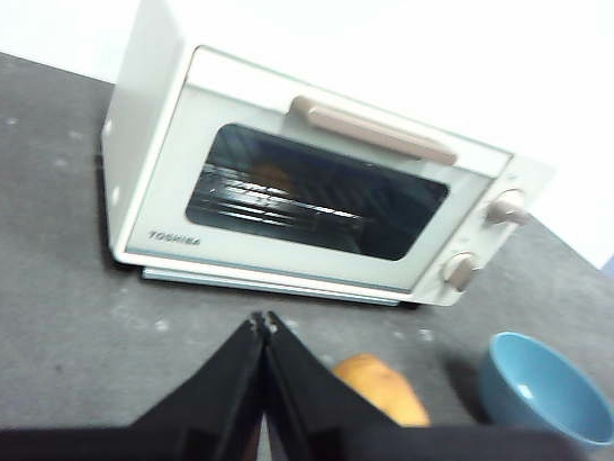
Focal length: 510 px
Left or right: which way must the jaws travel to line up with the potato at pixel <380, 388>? right
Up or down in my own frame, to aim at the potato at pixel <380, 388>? down
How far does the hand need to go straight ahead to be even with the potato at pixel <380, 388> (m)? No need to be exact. 0.18 m
